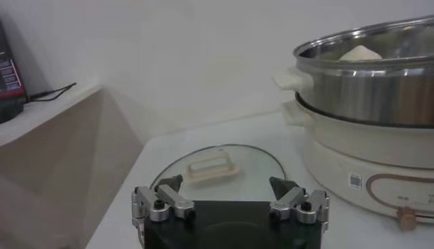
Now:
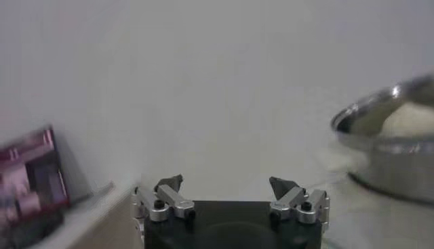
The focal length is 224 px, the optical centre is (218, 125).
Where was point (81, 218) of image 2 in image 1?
[42, 108]
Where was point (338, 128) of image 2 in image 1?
[300, 55]
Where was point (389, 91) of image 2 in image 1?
[350, 34]
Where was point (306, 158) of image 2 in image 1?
[267, 87]
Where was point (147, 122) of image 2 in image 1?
[115, 22]
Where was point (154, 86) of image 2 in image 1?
out of view
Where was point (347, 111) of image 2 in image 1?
[311, 44]
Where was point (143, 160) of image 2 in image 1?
[109, 63]
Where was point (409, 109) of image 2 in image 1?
[361, 51]
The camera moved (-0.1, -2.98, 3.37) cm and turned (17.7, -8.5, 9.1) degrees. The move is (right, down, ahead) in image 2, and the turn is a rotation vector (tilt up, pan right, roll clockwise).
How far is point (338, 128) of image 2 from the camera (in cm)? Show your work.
Match in image 1: (300, 55)
Lens distortion: small
With the camera's turn undone = (300, 55) rotated by (-17.7, 8.5, -9.1) degrees = (327, 109)
Shift in y = 109 - 128 = -19 px
Pixels from centre = 109 - 125 = -16 px
Depth = (focal length * move down - pixels from centre * move ahead) / shift = (224 * (-2.98) - (-16) * 3.37) / (-19) = (-667.52 - (-53.92)) / (-19) = -613.6 / (-19) = 32.3 cm
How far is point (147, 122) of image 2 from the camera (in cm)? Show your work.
Match in image 1: (115, 22)
Lens distortion: small
With the camera's turn undone = (115, 22) rotated by (-17.7, 8.5, -9.1) degrees = (151, 113)
Shift in y = 113 - 122 = -9 px, too small to triangulate
Estimated depth: about 62.6 cm
